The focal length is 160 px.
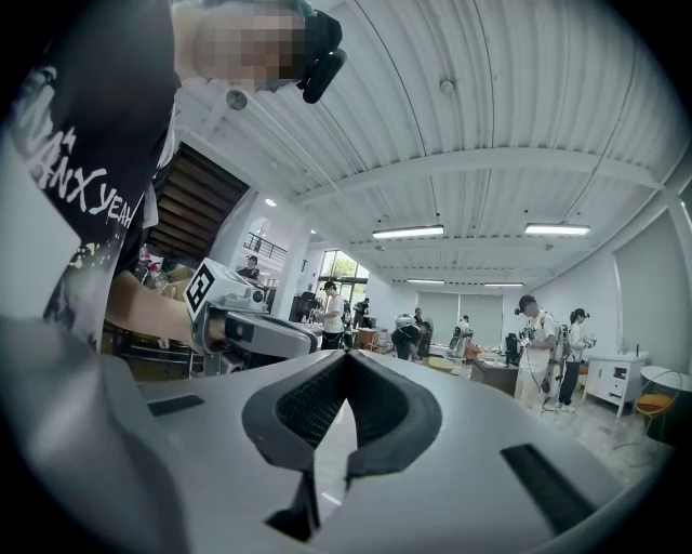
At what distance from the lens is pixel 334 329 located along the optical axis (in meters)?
2.634

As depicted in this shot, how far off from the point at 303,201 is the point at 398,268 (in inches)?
139.84

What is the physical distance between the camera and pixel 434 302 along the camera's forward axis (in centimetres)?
524.7

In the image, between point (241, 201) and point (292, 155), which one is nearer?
point (292, 155)

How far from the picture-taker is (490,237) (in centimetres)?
256.5

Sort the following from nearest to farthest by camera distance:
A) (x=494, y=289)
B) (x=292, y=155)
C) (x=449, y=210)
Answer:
(x=292, y=155), (x=449, y=210), (x=494, y=289)

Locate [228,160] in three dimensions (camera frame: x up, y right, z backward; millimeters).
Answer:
(1531, -1596, -1652)

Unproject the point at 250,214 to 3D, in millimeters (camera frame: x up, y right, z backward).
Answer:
(937, -1526, -2279)

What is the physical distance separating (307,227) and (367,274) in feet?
8.168

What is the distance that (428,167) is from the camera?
4.903 feet

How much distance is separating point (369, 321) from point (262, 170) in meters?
4.594

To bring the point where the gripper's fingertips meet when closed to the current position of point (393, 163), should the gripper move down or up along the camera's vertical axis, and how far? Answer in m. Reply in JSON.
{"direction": "up", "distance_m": 1.410}

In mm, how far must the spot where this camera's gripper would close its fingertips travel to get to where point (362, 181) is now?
2228

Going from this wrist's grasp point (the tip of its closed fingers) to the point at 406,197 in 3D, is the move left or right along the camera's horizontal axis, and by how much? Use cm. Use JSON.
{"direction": "right", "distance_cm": 91.3}

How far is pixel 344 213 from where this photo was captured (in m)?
3.073

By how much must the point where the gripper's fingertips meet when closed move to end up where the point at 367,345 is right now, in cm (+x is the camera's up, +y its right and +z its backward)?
(-216.7, 62.8, -469.6)

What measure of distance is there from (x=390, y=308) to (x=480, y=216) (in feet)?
11.256

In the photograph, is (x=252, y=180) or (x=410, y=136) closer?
(x=410, y=136)

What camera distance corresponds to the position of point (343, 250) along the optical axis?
4.061m

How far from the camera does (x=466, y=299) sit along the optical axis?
4986mm

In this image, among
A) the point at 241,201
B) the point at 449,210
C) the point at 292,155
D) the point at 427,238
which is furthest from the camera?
the point at 427,238

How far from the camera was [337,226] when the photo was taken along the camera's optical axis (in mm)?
3650

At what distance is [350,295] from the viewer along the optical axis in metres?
4.846

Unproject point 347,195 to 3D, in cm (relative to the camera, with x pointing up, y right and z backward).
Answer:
(129.2, 1.0, -252.4)

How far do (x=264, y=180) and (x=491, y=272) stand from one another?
19.293 feet

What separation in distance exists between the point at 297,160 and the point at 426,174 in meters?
1.676

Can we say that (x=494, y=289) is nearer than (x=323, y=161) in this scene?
No
